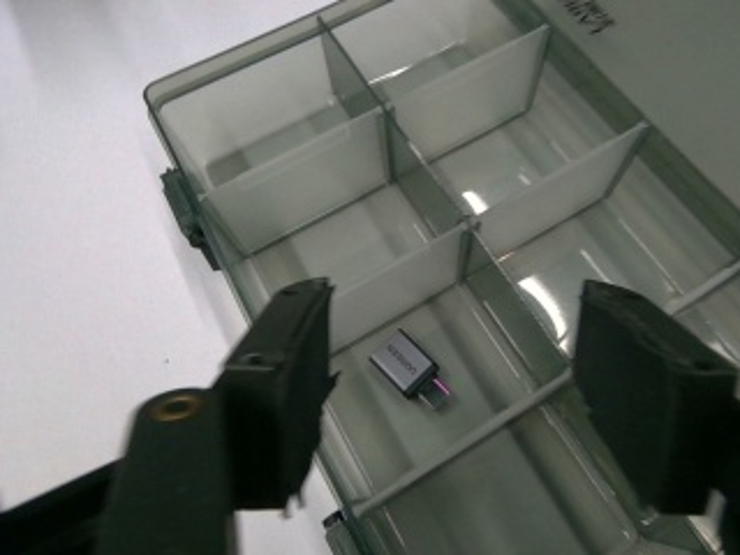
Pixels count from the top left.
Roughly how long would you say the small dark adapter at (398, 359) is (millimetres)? Looks like 27 mm.
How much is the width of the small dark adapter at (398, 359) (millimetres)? My estimate is 14 mm.
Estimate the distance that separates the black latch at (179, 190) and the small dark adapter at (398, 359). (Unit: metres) roughly 0.087 m
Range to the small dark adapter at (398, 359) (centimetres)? That's 16.0 cm.
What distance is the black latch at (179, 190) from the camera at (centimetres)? 15.6 cm, roughly.
